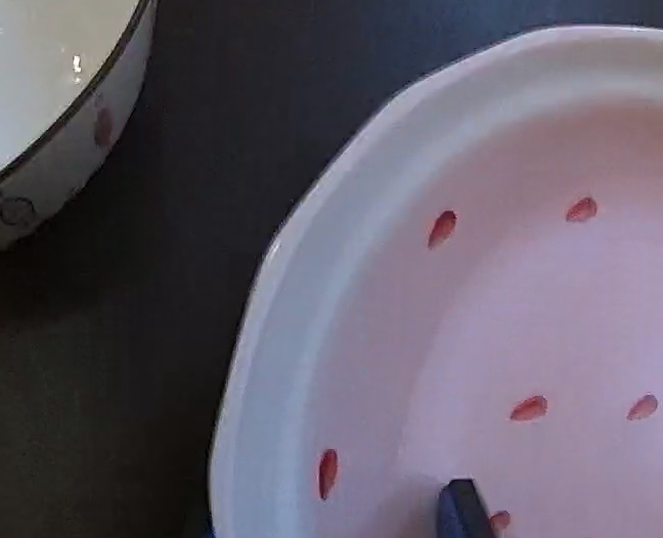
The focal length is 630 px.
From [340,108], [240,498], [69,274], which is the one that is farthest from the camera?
[340,108]

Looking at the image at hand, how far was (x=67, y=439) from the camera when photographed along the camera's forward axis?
136mm

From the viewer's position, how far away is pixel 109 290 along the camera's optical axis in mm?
147

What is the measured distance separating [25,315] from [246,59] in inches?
3.52

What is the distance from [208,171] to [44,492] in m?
0.09

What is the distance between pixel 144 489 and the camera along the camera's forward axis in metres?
0.14

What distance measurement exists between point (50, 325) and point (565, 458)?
0.12m

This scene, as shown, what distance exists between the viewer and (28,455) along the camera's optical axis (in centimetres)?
13.4

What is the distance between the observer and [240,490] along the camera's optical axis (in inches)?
3.81

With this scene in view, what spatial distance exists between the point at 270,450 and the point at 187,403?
0.157ft

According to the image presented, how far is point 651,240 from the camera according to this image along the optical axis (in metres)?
0.14

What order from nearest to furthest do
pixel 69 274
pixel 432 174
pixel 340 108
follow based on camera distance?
pixel 432 174, pixel 69 274, pixel 340 108

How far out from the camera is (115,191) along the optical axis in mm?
153

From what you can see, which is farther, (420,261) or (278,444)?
(420,261)

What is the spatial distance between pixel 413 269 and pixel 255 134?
2.48 inches

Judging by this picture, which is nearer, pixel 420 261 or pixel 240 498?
pixel 240 498

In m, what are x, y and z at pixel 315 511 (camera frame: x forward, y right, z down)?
(0.107, -0.003, 0.043)

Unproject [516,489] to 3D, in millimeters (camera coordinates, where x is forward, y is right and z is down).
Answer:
(125, 40, 47)

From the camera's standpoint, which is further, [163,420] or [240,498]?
[163,420]

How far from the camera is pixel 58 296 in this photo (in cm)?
14.4

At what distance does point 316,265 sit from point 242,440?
33 millimetres

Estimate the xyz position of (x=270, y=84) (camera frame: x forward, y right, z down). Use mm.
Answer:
(167, -16, -51)

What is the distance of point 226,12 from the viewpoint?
17.1 cm
